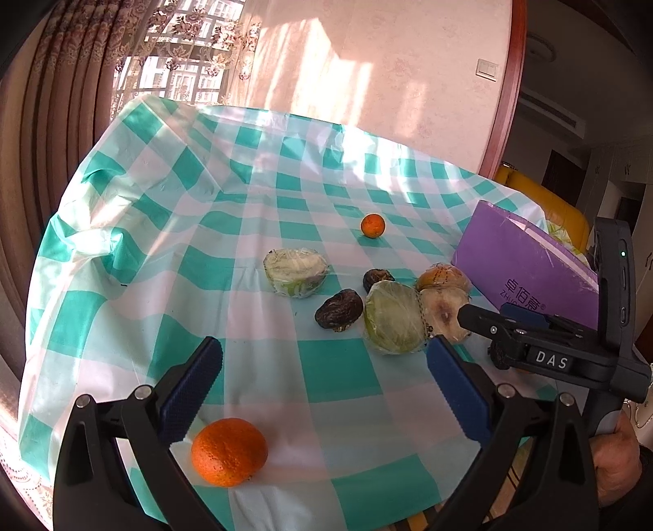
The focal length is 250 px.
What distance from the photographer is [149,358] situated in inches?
4.62

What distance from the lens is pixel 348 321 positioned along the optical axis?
0.19 meters

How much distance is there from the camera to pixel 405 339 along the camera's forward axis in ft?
0.60

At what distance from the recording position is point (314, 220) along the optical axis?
0.40 m

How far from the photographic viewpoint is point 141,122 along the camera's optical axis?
23.9cm

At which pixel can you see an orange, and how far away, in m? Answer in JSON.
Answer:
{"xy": [229, 451], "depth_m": 0.085}

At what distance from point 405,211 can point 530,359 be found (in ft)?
1.68

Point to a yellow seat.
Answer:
[543,200]

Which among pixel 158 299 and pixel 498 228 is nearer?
pixel 158 299

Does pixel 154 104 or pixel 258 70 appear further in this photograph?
pixel 258 70

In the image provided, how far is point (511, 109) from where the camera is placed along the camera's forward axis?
61.0cm

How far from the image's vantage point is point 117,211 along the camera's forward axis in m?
0.22

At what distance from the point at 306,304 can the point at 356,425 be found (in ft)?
0.40

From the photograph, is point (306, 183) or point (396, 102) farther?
point (396, 102)

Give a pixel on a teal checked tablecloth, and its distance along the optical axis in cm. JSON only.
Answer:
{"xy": [334, 375], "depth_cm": 17.3}

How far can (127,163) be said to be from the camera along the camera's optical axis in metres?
0.23

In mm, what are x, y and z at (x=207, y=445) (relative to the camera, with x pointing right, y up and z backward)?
(-53, -80, -85)

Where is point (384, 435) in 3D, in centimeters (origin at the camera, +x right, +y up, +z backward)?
(3.9, -10.9, -13.6)

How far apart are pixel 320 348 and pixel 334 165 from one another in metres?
0.52

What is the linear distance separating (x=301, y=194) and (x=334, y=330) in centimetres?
37.3
